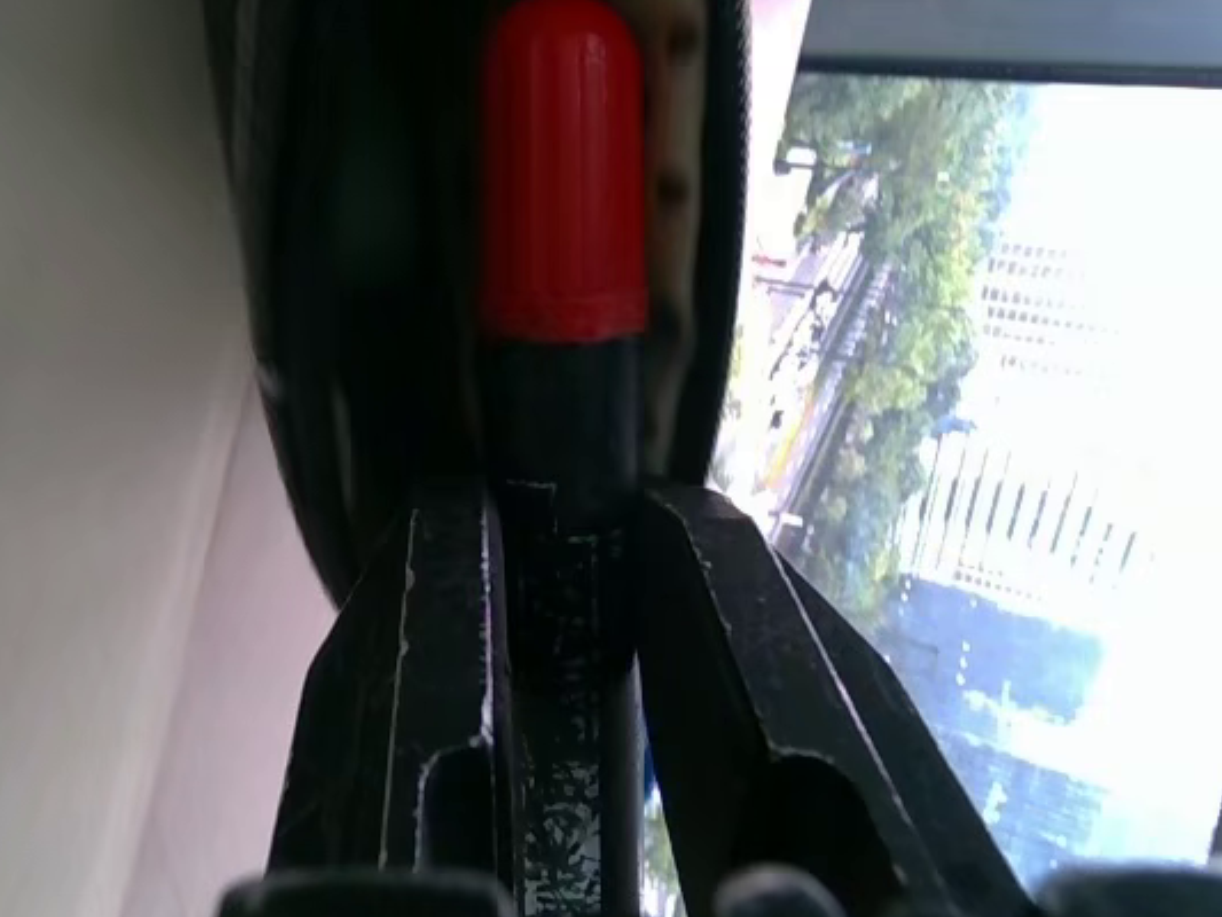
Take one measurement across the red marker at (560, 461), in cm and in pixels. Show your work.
True span ~ 1.5 cm
Edge pixels: (489, 461), (636, 461)
Span in the image = 636 - 489 = 147 px
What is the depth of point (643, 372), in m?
0.10
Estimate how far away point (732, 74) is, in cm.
8.9
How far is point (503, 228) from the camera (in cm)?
8.8
